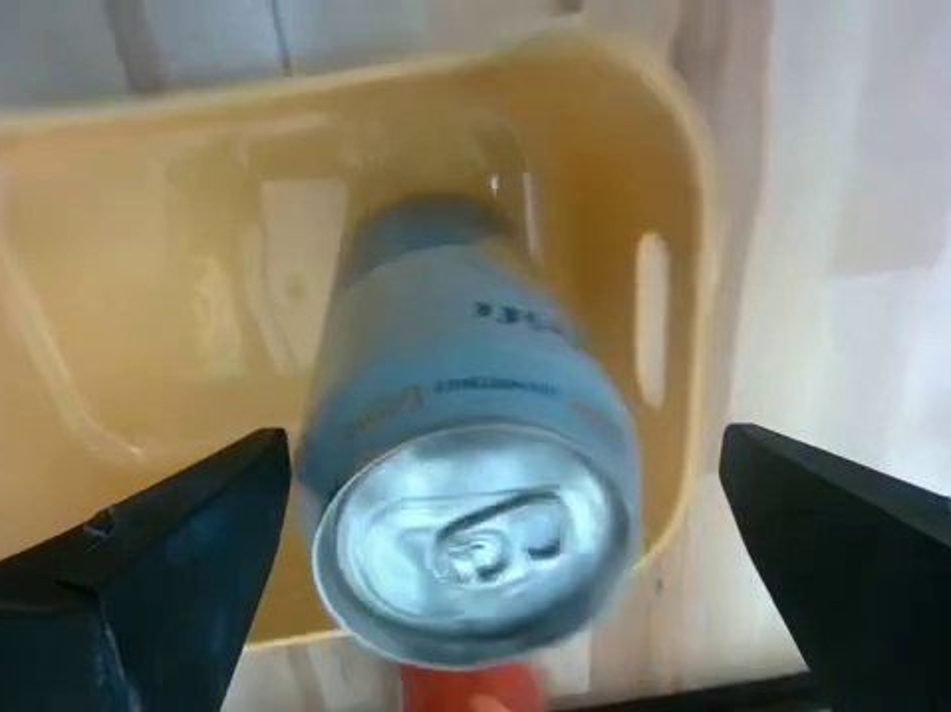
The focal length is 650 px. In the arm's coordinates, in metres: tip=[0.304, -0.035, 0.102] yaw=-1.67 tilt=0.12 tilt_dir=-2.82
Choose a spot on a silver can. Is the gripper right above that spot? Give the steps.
Silver can: at (461, 459)
Spot straight below the gripper: (529, 464)
Error right in the picture: about -0.012 m
Error up in the picture: about 0.007 m
Picture right, in the arm's axes = (cos(yaw), sin(yaw)) = (cos(-1.67), sin(-1.67)) = (-0.099, -0.995)
Picture up, in the arm's axes = (-sin(yaw), cos(yaw)) = (0.995, -0.099)
Move = error right * picture right + error up * picture up = -0.012 * (-0.099, -0.995) + 0.007 * (0.995, -0.099) = (0.008, 0.011) m
Goal = tip + move = (0.304, -0.035) + (0.008, 0.011) = (0.312, -0.024) m
Length of the move = sqrt(0.008^2 + 0.011^2) = 0.014 m
Lined up (within 0.02 m)? 0.014 < 0.02, so yes
